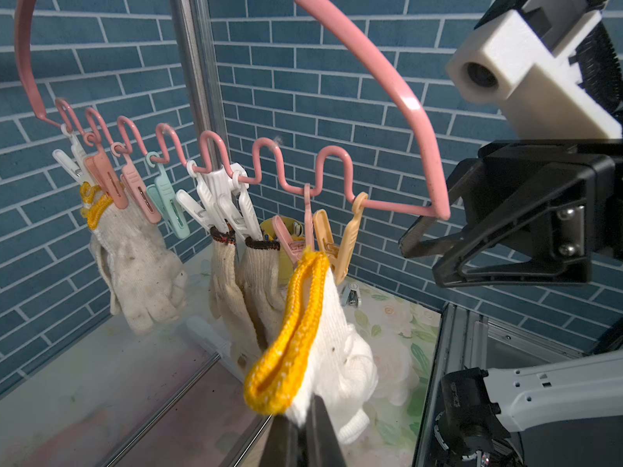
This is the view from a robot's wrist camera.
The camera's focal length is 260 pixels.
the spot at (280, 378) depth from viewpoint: 76 millimeters
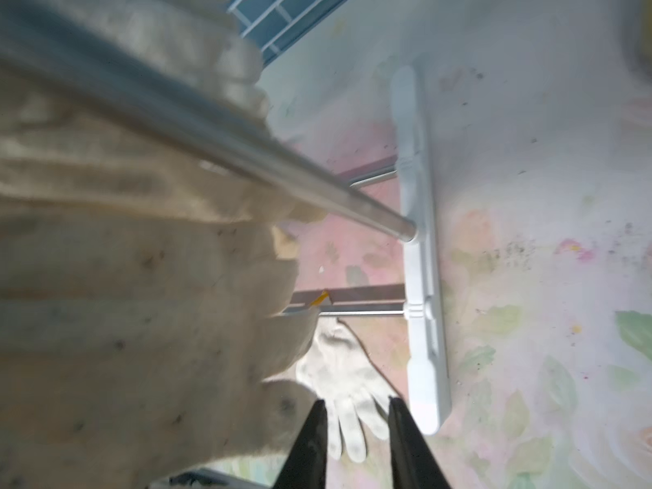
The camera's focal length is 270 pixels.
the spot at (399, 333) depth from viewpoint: 335 millimeters
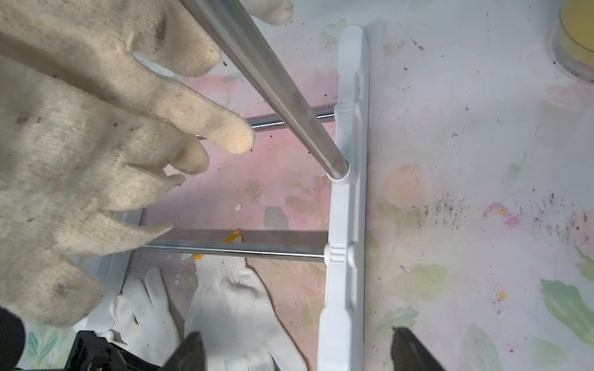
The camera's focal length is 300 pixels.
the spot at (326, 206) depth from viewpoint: 365 millimeters
